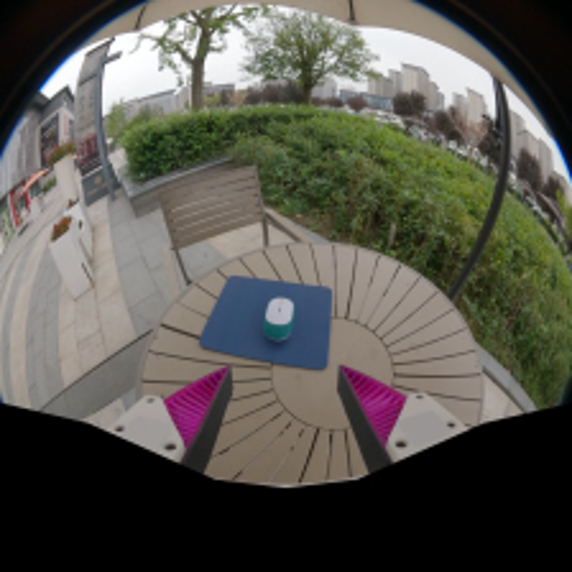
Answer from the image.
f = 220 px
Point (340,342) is 0 in above the table.
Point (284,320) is 2 in above the table.
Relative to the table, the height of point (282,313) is 2 in.
